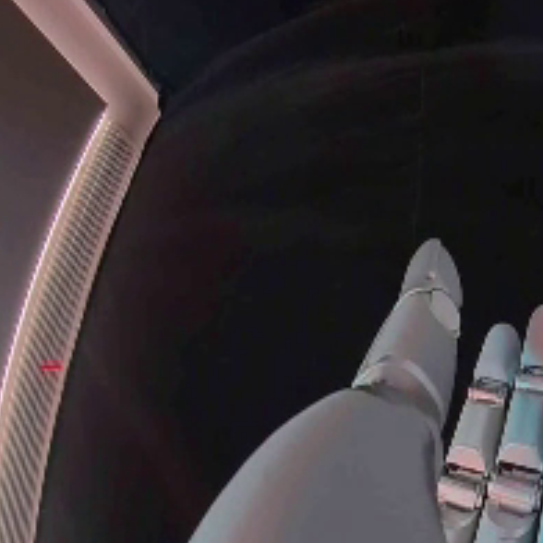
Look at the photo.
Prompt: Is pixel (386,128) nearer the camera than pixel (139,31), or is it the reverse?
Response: pixel (386,128)

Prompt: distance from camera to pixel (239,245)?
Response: 86.8 cm

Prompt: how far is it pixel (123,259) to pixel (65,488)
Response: 59.9 cm

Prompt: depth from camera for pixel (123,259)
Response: 125.5 cm

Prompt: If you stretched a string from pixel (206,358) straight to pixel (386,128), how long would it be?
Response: 52.6 cm

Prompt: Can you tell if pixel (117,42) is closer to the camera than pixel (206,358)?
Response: no

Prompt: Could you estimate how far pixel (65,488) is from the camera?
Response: 102.1 cm

